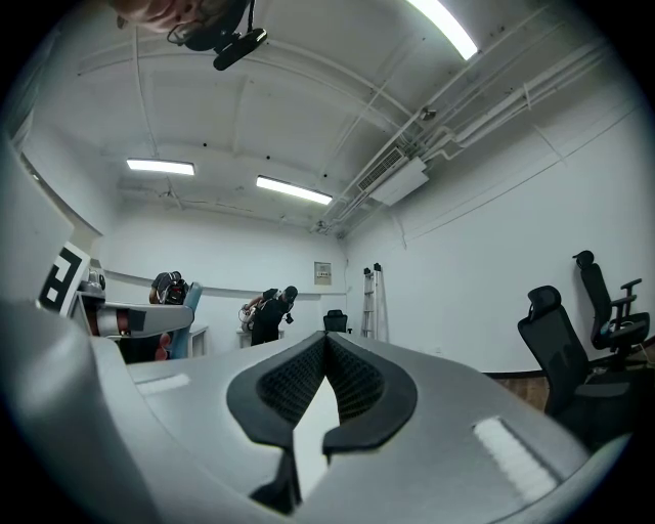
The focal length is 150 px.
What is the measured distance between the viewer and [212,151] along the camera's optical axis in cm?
160.0

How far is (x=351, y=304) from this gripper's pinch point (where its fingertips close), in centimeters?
325.4

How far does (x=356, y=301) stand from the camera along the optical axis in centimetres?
306.5

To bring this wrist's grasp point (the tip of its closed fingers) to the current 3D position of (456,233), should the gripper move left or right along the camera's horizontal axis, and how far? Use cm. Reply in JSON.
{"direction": "right", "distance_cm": 151.9}

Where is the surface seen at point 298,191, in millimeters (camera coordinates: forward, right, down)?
(2127, -439, -961)

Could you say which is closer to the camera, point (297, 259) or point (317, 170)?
point (317, 170)

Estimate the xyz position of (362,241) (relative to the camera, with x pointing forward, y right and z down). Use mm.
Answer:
(3013, 667, -345)

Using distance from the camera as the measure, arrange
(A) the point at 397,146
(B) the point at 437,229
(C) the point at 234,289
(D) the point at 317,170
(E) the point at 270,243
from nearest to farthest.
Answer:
(A) the point at 397,146, (B) the point at 437,229, (D) the point at 317,170, (C) the point at 234,289, (E) the point at 270,243

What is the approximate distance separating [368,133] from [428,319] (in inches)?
96.38

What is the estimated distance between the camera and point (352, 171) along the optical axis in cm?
202.8

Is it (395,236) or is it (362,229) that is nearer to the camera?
(395,236)

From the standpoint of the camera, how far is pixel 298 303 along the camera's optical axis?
280.4cm

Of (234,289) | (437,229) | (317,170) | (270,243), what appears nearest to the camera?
(437,229)

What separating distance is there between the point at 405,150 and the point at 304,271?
2.504 m

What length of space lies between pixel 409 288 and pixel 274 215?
2.616 meters

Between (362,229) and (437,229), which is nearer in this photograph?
(437,229)

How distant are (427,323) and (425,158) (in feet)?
6.958

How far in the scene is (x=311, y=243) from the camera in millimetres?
3130

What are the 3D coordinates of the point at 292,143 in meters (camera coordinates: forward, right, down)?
(1.653, -0.453, -1.420)

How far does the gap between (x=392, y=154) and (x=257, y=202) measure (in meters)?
2.251

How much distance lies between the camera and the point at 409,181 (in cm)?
175.5

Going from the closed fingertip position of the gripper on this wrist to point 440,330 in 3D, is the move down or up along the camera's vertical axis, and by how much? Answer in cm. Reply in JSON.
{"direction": "down", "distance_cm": 85.4}

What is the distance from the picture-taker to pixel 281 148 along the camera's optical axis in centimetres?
169.3

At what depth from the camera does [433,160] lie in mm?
1685

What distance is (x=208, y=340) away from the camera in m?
1.952

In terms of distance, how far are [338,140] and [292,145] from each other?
572 millimetres

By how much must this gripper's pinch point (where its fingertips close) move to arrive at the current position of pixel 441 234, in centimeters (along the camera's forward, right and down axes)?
(159.6, 142.1, -35.0)
